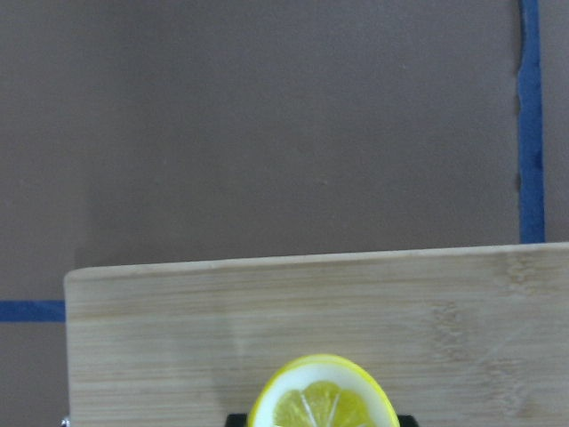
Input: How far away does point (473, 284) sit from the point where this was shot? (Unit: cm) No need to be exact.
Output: Approx. 16 cm.
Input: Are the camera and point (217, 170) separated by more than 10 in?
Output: Nope.
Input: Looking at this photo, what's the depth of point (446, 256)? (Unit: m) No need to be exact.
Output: Approx. 0.16 m.
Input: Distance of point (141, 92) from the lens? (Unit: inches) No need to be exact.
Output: Approx. 8 in.
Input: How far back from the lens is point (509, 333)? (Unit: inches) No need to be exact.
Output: Approx. 6 in.
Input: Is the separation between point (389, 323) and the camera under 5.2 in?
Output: Nope.
